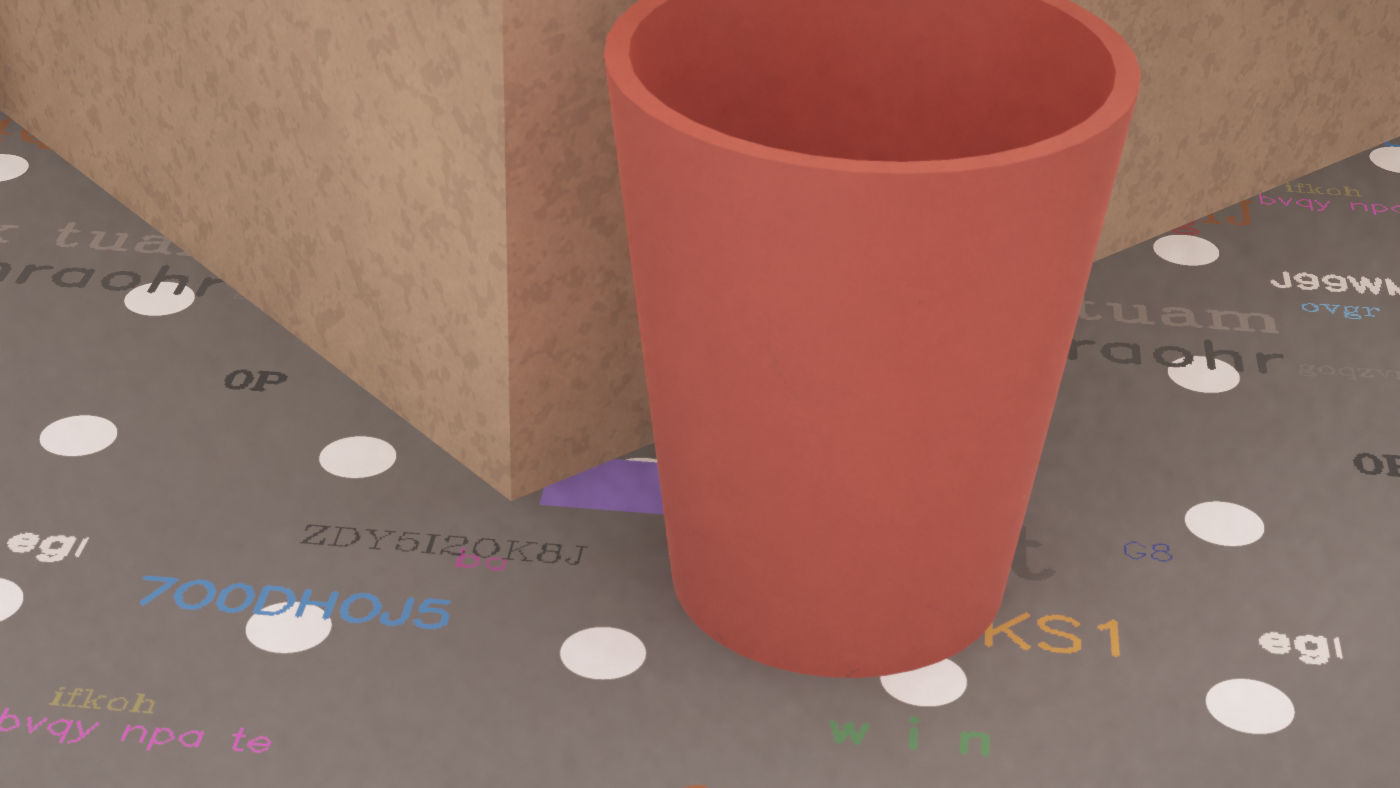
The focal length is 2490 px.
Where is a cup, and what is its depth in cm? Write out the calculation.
Pixel: (858, 300)
Endpoints: (641, 339), (1071, 339)
Size in the image = 1071 - 641 = 430 px
Actual size ≈ 5.4 cm
Distance = focal length · actual size / size in the image = 2490 · 5.4 / 430 = 31.3 cm
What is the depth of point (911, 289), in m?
0.288
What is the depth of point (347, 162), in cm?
36.8
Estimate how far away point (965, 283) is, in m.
0.290
